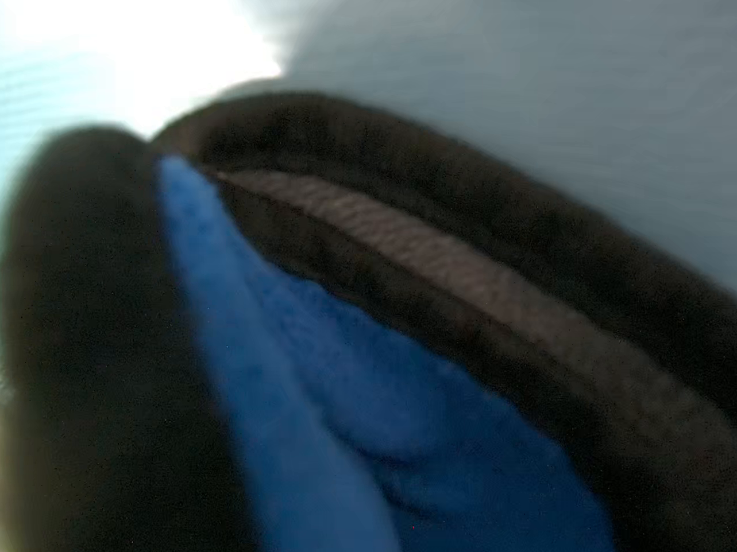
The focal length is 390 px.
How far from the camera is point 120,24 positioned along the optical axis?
0.063 m

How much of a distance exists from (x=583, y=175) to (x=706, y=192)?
14 millimetres

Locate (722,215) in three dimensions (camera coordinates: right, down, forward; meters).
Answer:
(0.046, -0.007, 0.061)

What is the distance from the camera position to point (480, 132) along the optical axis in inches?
2.67

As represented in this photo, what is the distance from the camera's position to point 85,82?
0.069m

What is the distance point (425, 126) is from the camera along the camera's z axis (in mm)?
70

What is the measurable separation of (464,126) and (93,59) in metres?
0.070

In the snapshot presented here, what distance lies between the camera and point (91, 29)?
0.064m

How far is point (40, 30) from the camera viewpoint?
6.5 centimetres

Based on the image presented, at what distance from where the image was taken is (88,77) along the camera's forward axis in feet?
0.226

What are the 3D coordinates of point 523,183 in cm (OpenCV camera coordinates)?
(2.5, -1.4, 7.1)

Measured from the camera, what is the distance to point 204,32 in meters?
0.062

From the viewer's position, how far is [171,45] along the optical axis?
0.064 meters

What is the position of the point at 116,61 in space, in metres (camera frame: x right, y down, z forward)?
(-0.048, -0.038, 0.066)
